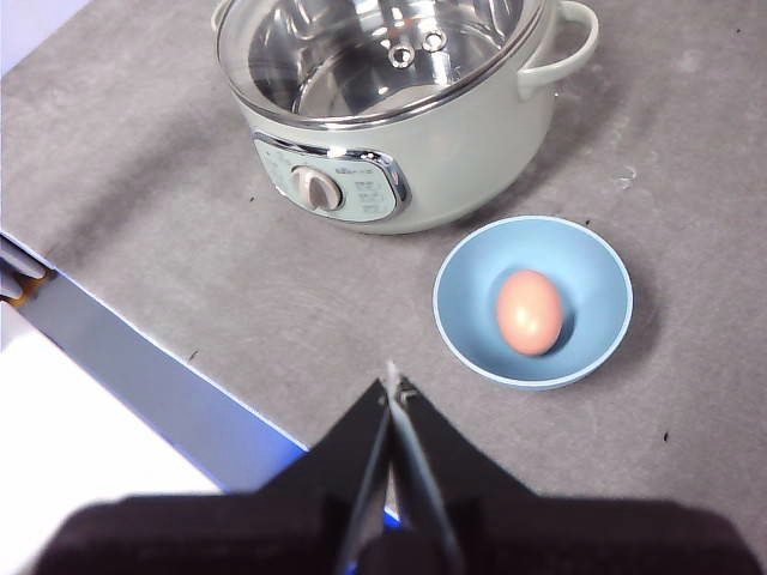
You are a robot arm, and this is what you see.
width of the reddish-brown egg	4.1 cm.
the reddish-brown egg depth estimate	35.1 cm.
